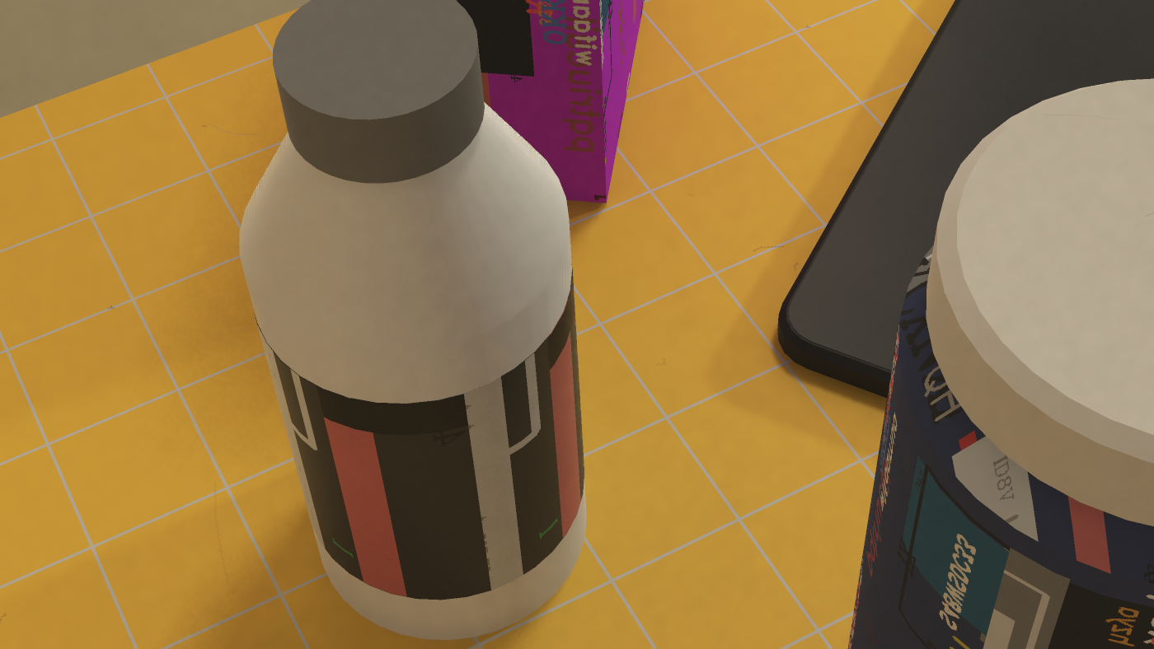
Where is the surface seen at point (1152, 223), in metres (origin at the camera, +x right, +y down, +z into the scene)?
(0.065, -0.011, 0.209)

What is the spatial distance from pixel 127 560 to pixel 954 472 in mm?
203

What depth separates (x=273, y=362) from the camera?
30.3cm

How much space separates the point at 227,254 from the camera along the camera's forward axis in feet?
1.357

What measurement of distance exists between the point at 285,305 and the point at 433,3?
5.2cm

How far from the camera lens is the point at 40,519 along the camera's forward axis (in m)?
0.371

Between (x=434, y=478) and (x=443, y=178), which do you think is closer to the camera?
(x=443, y=178)

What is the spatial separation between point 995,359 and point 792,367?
189 mm

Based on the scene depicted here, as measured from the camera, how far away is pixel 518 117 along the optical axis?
0.401 meters

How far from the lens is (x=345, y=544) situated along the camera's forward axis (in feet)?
1.094

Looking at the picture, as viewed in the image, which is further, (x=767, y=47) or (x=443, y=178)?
(x=767, y=47)

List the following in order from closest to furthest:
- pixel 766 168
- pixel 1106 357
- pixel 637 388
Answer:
pixel 1106 357
pixel 637 388
pixel 766 168

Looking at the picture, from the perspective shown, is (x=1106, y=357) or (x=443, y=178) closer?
(x=1106, y=357)

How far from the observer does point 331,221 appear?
276mm

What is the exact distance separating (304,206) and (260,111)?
0.171 m

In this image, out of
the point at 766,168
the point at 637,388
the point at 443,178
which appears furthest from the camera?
the point at 766,168

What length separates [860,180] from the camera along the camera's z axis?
0.410 m

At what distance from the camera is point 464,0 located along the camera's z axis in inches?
14.85

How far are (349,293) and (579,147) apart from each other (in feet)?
0.446

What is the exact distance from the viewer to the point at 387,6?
0.274m

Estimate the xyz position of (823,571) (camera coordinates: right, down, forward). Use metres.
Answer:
(0.048, 0.048, 0.356)

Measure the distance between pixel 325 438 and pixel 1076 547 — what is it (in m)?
0.141

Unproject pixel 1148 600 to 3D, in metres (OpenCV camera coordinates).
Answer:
(0.063, 0.031, 0.205)
